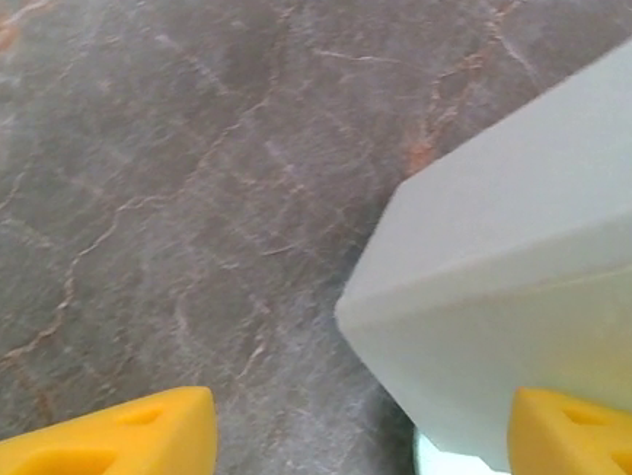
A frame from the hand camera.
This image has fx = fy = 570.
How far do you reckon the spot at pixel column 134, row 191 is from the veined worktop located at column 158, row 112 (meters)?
0.021 m

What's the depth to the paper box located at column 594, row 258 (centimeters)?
6.6 cm

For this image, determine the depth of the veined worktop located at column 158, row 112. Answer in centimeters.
14.1 cm

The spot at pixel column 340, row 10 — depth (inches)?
6.6 in

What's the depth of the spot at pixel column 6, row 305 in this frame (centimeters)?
12.3 cm

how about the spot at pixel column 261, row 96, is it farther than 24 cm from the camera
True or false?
False

